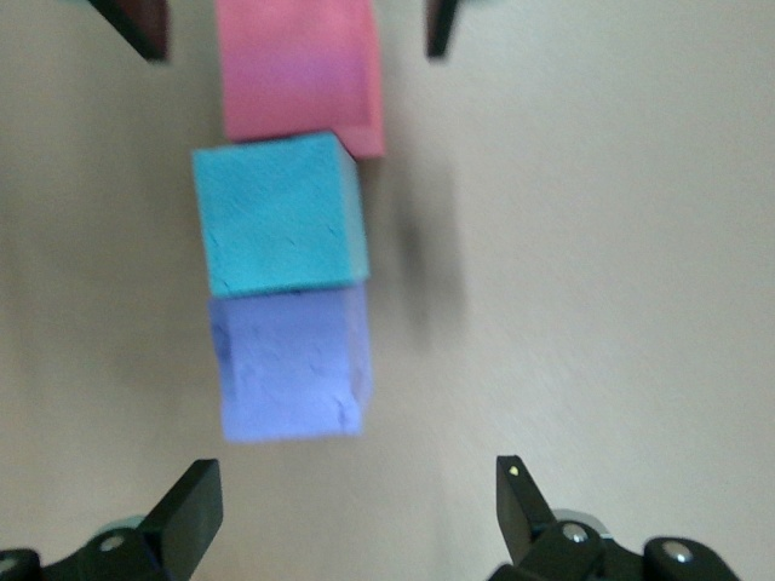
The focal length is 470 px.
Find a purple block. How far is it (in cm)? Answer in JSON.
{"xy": [292, 350], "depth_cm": 19.2}
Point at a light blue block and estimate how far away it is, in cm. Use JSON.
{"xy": [281, 214], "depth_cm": 18.5}
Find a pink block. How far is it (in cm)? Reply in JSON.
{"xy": [299, 59], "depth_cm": 18.1}
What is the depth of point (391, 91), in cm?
23.8
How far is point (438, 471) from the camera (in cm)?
25.3
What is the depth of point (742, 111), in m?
0.226
